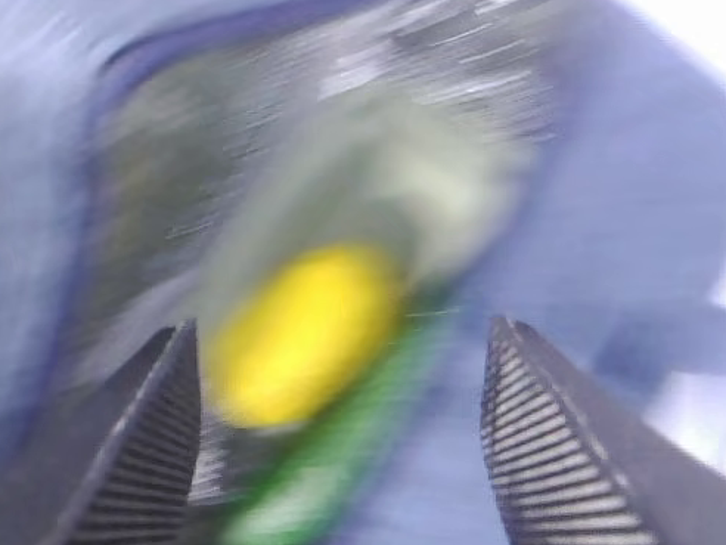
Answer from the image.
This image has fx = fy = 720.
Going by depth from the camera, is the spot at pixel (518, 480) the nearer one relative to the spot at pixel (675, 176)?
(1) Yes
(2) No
(1) Yes
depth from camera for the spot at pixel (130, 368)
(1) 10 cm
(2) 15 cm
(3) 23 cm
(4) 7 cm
(1) 10 cm
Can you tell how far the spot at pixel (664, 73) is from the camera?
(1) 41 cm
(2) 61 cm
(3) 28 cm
(3) 28 cm
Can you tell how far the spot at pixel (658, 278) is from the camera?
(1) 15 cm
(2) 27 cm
(2) 27 cm
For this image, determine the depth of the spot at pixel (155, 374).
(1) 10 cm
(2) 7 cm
(1) 10 cm
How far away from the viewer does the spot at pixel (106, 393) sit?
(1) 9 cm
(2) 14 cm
(1) 9 cm
